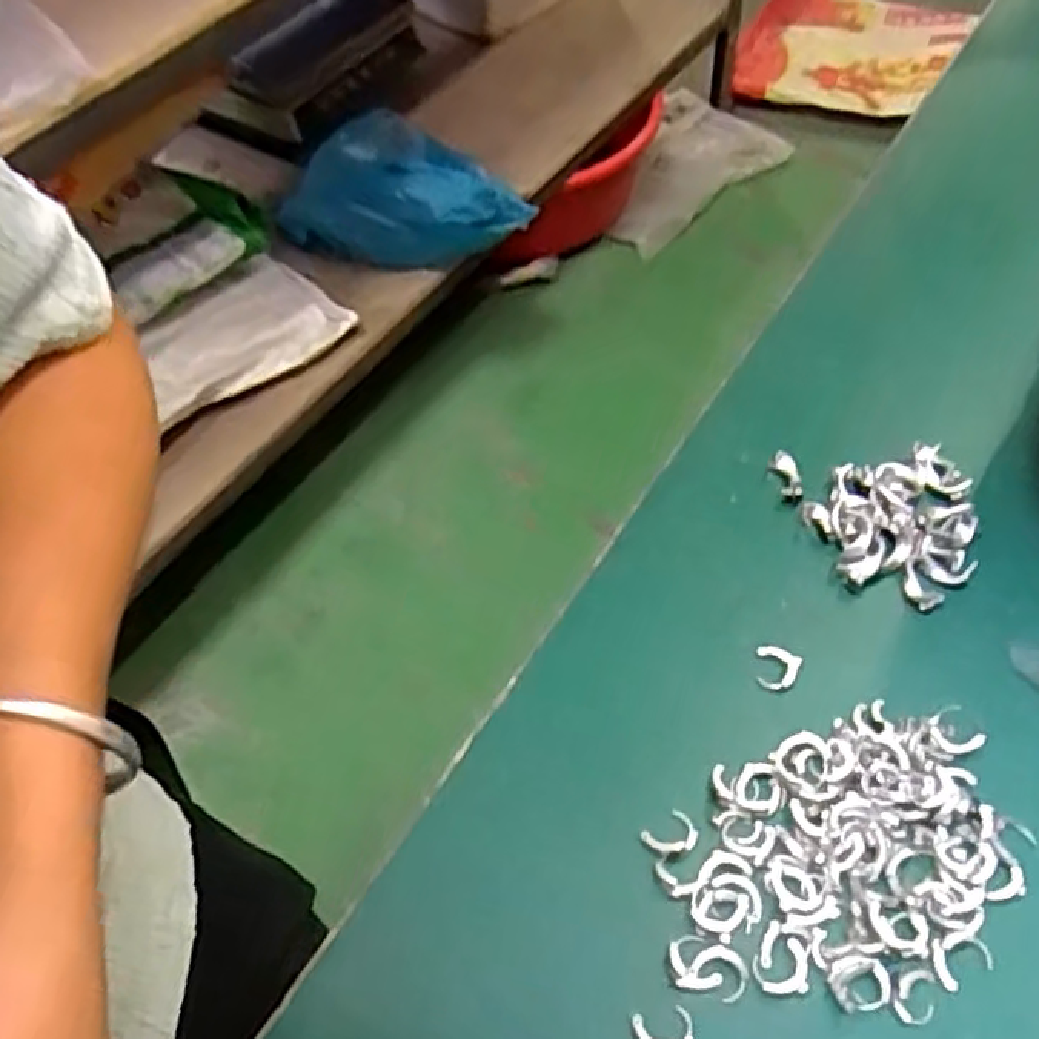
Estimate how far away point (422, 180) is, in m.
1.12
